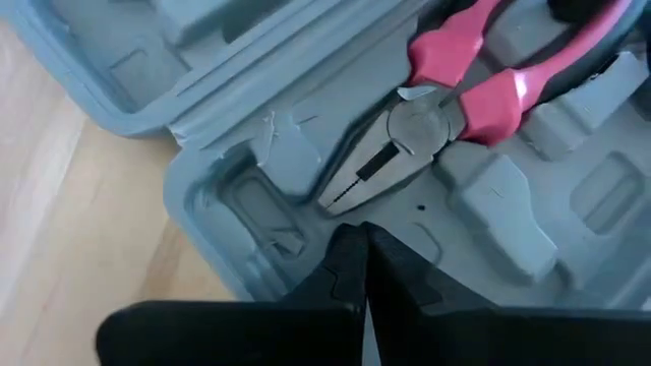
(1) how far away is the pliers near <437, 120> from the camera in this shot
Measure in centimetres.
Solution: 9.8 centimetres
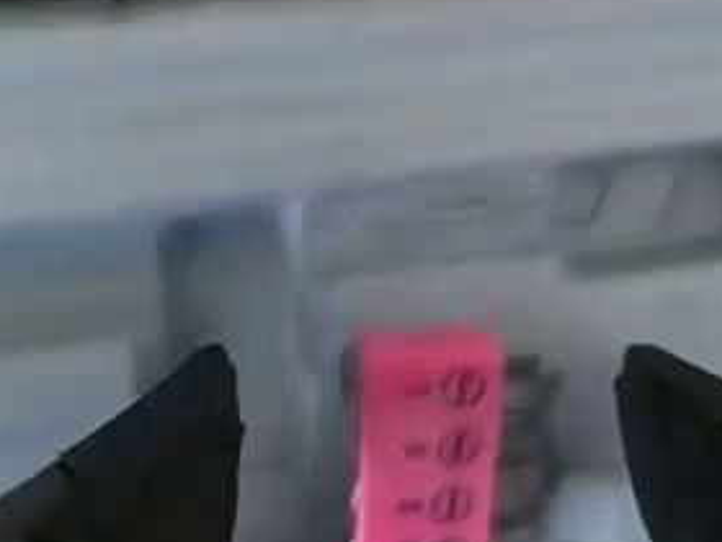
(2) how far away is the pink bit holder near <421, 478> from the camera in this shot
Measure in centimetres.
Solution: 10.5 centimetres
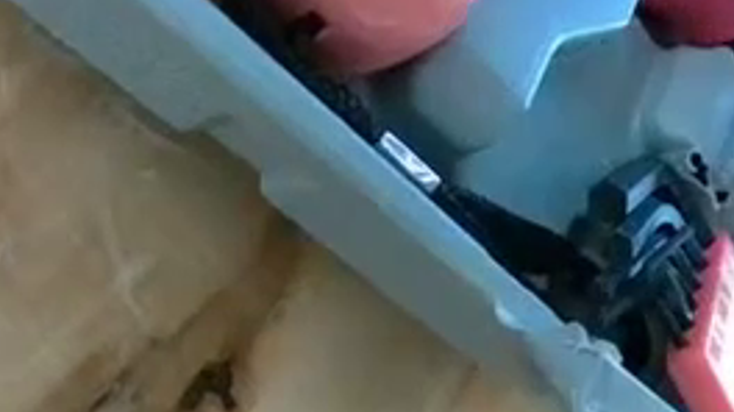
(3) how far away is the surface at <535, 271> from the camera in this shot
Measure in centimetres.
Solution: 10.8 centimetres
